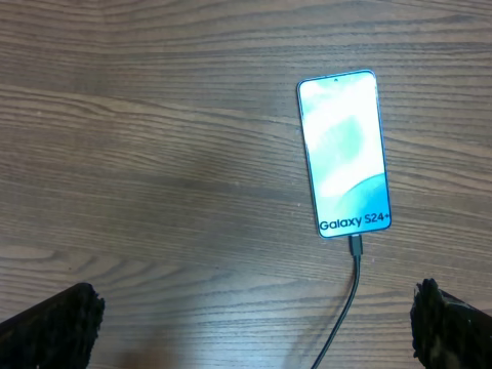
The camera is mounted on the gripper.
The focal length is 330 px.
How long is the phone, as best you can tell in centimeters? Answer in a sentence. At full length, the phone measures close to 15.7 cm.
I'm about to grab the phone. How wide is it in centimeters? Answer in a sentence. The phone is roughly 7.5 cm across.
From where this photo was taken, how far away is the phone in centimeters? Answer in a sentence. The phone is at a depth of 31.9 cm.
